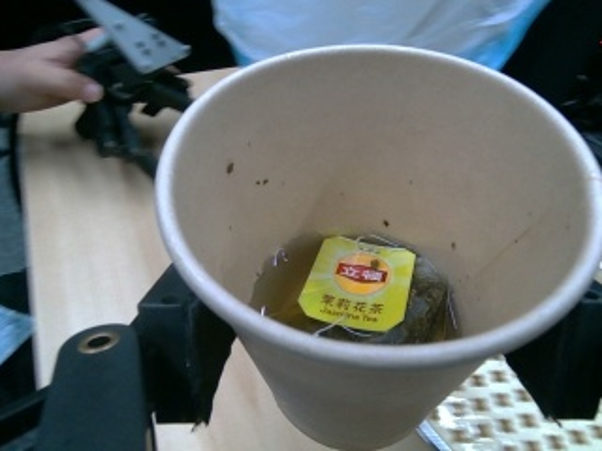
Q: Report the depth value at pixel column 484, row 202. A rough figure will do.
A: That's 0.09 m.
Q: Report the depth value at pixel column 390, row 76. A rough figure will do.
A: That's 0.09 m.
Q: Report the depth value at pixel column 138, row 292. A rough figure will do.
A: That's 0.33 m.
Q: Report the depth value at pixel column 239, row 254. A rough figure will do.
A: That's 0.10 m.
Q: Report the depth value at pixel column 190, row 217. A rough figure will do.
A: That's 0.07 m.
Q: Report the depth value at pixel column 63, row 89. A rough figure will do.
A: That's 0.37 m.
